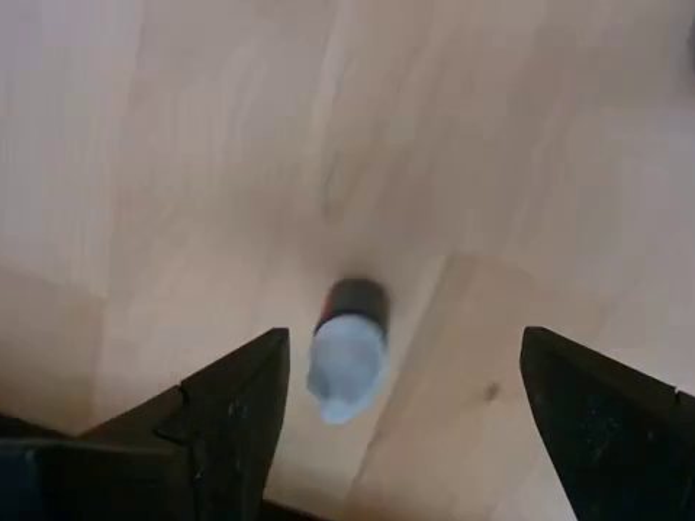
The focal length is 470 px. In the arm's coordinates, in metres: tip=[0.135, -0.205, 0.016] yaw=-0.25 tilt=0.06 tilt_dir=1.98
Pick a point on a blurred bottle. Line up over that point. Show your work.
Blurred bottle: at (347, 353)
Going straight down, the gripper lands at: (387, 315)
Error right in the picture ≈ -0.010 m
Error up in the picture ≈ 0.003 m
Picture right, in the arm's axes = (cos(yaw), sin(yaw)) = (cos(-0.25), sin(-0.25)) = (0.969, -0.247)
Picture up, in the arm's axes = (-sin(yaw), cos(yaw)) = (0.247, 0.969)
Move = error right * picture right + error up * picture up = -0.010 * (0.969, -0.247) + 0.003 * (0.247, 0.969) = (-0.009, 0.005) m
Goal = tip + move = (0.135, -0.205) + (-0.009, 0.005) = (0.126, -0.200) m
Distance to move = sqrt((-0.009)^2 + 0.005^2) = 0.010 m
Lined up already (within 0.02 m)? 0.010 < 0.02, so yes
